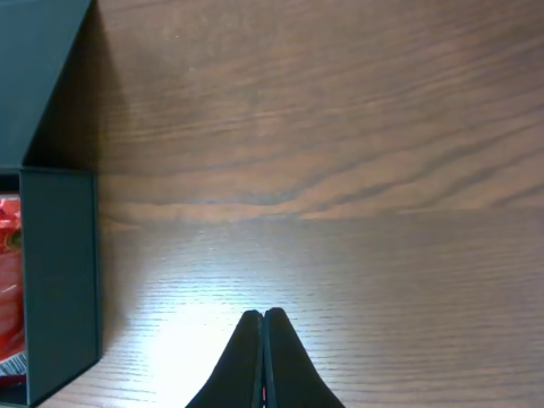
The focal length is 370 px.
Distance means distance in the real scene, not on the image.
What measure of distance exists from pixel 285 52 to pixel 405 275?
198 mm

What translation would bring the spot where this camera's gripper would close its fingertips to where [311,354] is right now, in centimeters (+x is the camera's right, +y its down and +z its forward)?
(3.5, 8.8, 20.5)

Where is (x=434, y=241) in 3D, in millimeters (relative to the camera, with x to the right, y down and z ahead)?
(121, 28, 278)

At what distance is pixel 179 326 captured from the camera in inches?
12.69

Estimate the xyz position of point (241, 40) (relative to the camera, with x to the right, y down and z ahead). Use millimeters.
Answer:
(-25, -135, 300)

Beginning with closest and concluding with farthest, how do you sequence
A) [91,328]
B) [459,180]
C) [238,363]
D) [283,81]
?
[238,363] → [459,180] → [283,81] → [91,328]

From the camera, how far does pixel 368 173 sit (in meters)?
0.285

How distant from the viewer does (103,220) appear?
1.092 ft

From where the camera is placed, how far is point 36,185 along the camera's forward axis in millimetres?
266

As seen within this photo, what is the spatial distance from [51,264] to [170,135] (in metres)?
0.142

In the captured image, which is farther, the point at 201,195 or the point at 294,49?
the point at 201,195

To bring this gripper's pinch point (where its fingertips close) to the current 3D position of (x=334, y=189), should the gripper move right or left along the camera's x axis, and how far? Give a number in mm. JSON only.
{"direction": "right", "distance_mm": 53}

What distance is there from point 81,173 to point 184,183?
0.298 ft

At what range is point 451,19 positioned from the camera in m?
0.269

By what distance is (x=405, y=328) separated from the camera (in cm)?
28.5

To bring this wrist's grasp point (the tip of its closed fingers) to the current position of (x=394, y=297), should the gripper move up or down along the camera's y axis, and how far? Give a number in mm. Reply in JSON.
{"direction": "down", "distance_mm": 37}

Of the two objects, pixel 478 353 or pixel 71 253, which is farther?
pixel 71 253

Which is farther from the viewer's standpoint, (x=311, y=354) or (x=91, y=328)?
(x=91, y=328)

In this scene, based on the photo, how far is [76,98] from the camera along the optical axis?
0.333 metres

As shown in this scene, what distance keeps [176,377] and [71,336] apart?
3.81 inches

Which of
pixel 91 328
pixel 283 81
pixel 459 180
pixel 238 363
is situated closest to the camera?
pixel 238 363

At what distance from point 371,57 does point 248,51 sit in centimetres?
9.7

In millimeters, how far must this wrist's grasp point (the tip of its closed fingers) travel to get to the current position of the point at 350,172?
212

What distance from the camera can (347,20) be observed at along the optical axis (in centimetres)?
28.3

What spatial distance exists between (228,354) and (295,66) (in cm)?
26.4

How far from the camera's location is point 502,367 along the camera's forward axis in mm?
273

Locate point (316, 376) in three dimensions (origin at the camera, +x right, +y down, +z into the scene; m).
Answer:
(0.007, 0.029, 0.061)
